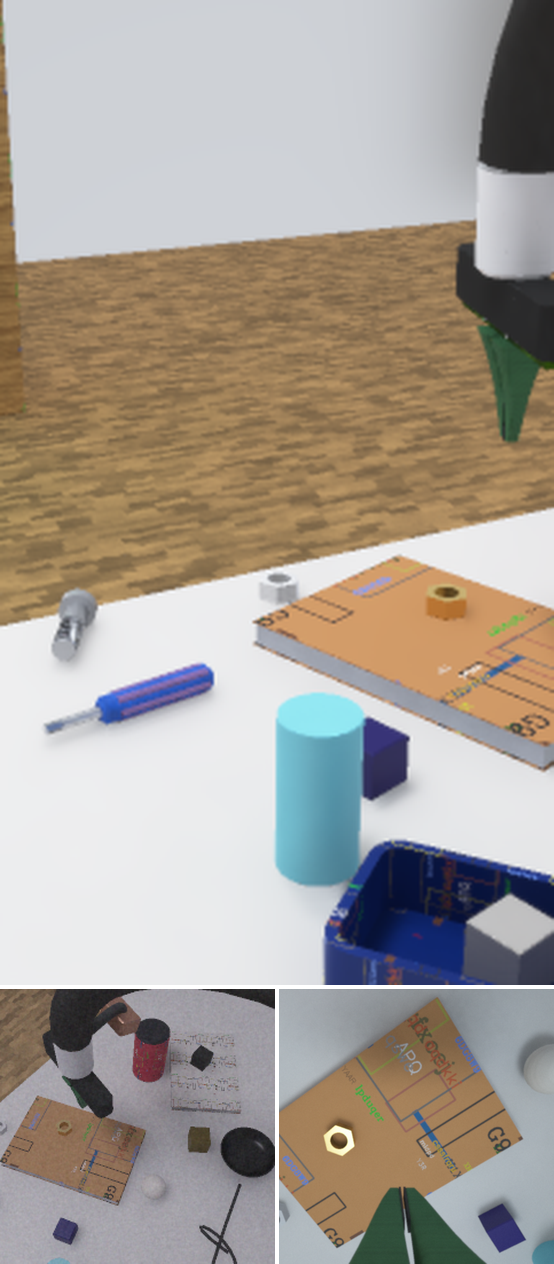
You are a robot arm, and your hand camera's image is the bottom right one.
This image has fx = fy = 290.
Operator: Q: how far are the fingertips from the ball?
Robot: 17.5 cm
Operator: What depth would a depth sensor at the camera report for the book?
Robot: 27.2 cm
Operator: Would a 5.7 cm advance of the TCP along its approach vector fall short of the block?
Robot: yes
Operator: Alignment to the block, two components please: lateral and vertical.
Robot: 10.9 cm right, 10.7 cm down
